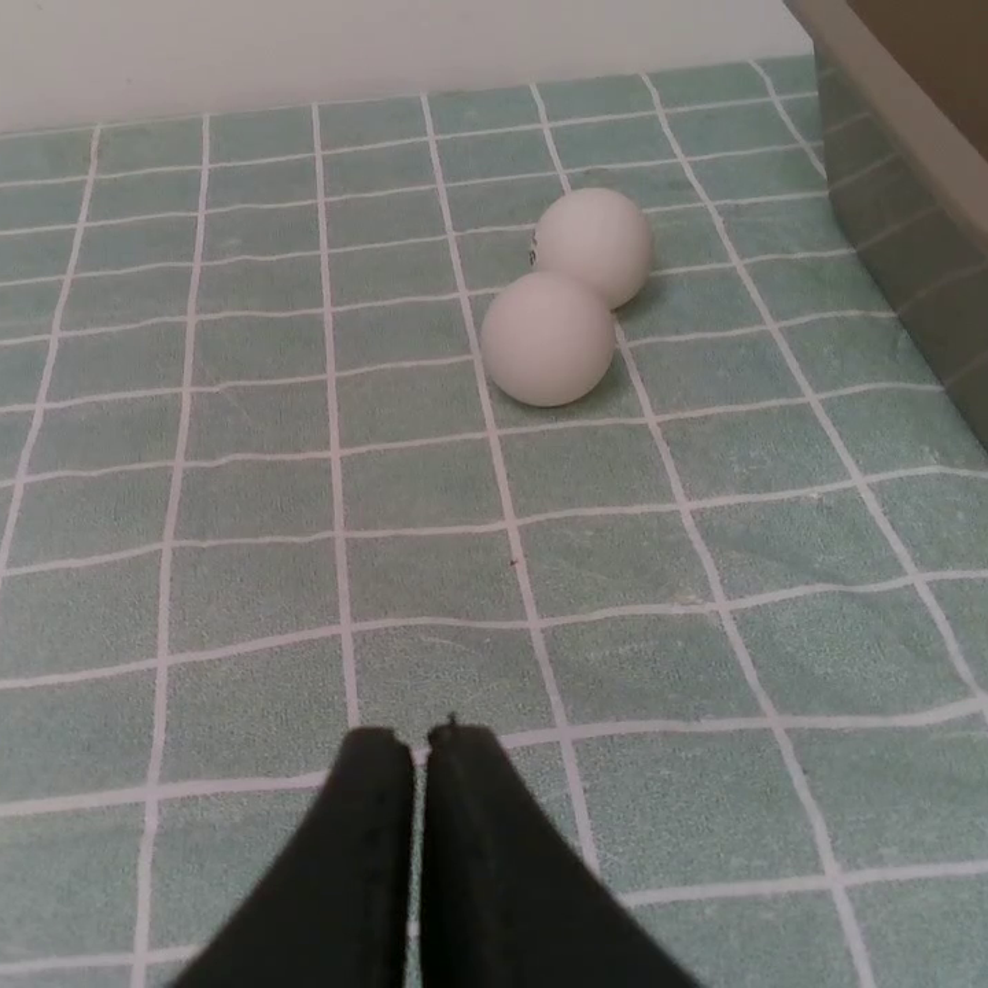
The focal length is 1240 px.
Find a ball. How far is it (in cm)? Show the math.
Pixel: (589, 235)
Opposite edges: (544, 214), (650, 268)
Size in the image = √((650 − 544)² + (268 − 214)²) = 119 px
Real size ≈ 3.9 cm
Depth = focal length × real size ÷ size in the image = 1240 × 3.9 ÷ 119 = 40.6 cm
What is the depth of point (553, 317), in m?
0.361
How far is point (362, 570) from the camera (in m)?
0.328
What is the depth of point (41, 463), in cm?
37.2
